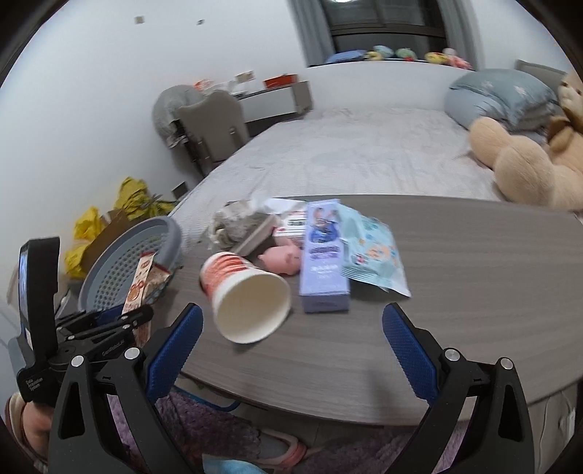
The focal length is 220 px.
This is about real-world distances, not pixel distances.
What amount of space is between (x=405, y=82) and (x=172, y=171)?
1.937 metres

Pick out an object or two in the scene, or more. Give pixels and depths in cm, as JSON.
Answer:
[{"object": "purple box", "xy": [324, 255], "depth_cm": 22.1}, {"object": "pink pig toy", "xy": [281, 257], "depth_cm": 24.4}, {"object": "light blue wipes pack", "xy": [375, 252], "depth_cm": 20.0}, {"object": "grey wooden table", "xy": [474, 310], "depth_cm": 16.0}, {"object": "basket", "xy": [109, 263], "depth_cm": 38.4}, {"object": "wrapper", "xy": [140, 281], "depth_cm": 21.4}]

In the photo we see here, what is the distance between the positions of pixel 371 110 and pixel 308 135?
0.681 m

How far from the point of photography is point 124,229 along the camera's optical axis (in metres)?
0.936

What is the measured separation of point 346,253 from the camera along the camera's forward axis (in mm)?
207

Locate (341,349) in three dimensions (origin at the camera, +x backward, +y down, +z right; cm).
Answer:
(-17.8, 8.7, 4.3)

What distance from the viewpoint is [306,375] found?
0.550 ft

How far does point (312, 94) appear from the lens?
4.795ft

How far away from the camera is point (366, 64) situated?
3.824 feet

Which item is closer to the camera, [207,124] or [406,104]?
[207,124]

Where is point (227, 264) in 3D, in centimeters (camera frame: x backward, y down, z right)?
(-19.9, 1.4, -5.9)

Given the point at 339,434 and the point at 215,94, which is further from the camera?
the point at 215,94

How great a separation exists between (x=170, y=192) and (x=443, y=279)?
71.80 inches

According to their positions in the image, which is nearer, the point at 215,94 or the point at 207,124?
the point at 215,94

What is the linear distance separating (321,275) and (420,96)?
1.806 m

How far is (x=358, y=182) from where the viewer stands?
563 millimetres

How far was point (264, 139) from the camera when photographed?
3.672ft

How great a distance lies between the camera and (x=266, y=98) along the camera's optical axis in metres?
1.226
